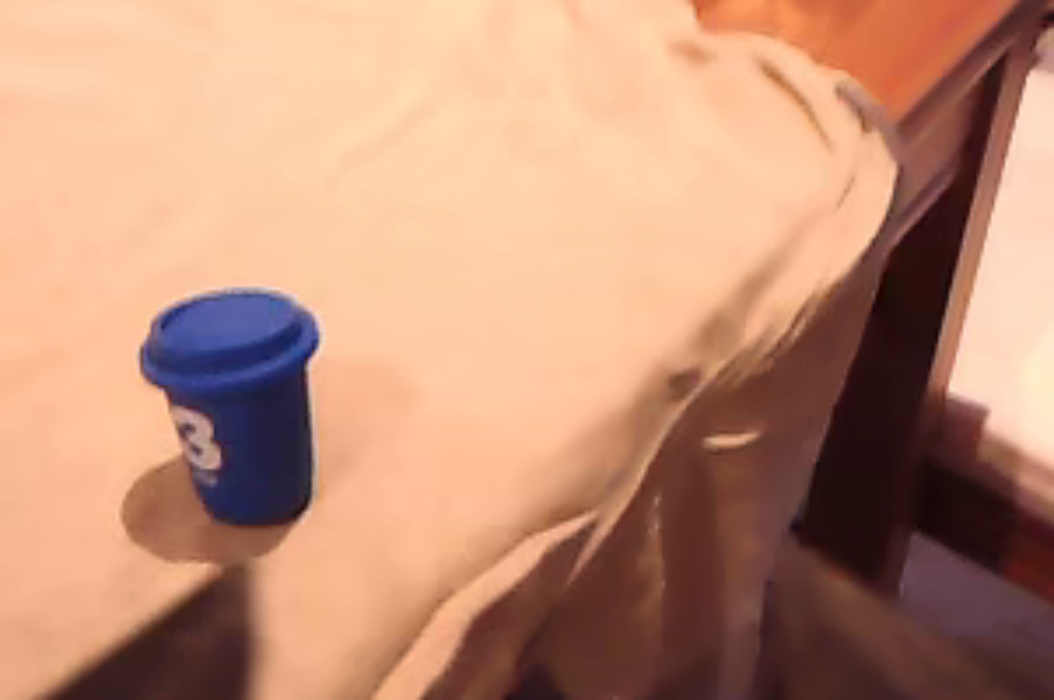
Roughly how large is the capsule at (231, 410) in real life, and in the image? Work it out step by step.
Real size ≈ 4.8 cm
Opposite edges: (231, 288), (231, 523)
Apparent size = 523 - 288 = 235 px
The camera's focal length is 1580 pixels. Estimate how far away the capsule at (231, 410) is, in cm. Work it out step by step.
Distance from the camera = focal length · real size / apparent size = 1580 · 4.8 / 235 = 32.3 cm
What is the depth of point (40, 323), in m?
0.385
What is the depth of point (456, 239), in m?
0.423
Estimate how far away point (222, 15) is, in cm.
53.1
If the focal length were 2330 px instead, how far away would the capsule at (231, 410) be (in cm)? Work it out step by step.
Distance from the camera = focal length · real size / apparent size = 2330 · 4.8 / 235 = 47.6 cm
